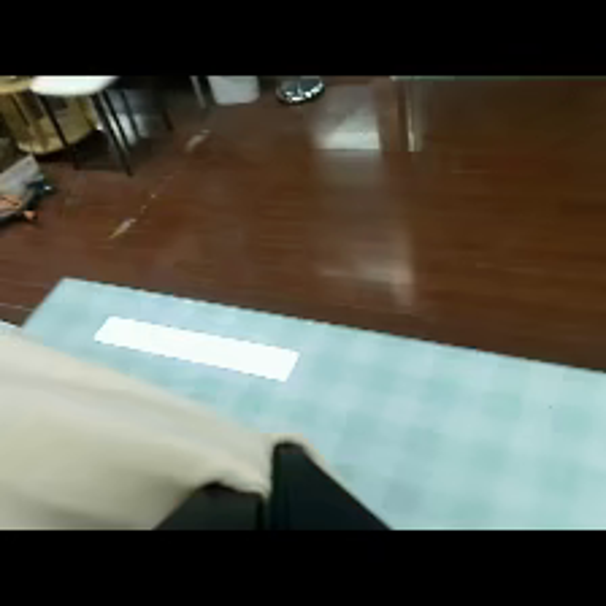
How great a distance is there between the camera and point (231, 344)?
3.008 ft

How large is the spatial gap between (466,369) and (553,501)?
195 millimetres

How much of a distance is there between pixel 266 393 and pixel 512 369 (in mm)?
317

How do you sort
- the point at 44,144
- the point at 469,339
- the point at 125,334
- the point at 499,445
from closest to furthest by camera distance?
the point at 499,445
the point at 125,334
the point at 469,339
the point at 44,144

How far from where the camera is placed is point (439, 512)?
68.1 cm

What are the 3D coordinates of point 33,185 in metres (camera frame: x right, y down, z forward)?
(-0.939, -0.622, 2.546)

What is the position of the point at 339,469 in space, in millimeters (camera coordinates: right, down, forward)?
(92, 159, 742)

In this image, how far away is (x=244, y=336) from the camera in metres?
0.922

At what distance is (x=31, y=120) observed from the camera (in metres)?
2.670

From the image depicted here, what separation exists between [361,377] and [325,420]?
0.261 feet

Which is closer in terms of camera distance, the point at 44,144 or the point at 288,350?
the point at 288,350

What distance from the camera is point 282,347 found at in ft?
2.924

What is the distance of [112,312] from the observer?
102.9 cm

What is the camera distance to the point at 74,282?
110.6 cm

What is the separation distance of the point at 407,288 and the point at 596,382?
1011 millimetres

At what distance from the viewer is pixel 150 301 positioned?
102.4 centimetres

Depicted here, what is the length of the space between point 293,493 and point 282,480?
11mm

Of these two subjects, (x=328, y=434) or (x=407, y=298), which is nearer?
(x=328, y=434)

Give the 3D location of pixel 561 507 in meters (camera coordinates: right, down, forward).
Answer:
(0.314, 0.180, 0.656)

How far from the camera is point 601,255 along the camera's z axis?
164.9cm

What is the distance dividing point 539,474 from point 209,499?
0.633 m

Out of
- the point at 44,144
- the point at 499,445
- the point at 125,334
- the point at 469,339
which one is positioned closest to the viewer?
the point at 499,445

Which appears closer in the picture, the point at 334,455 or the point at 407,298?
the point at 334,455
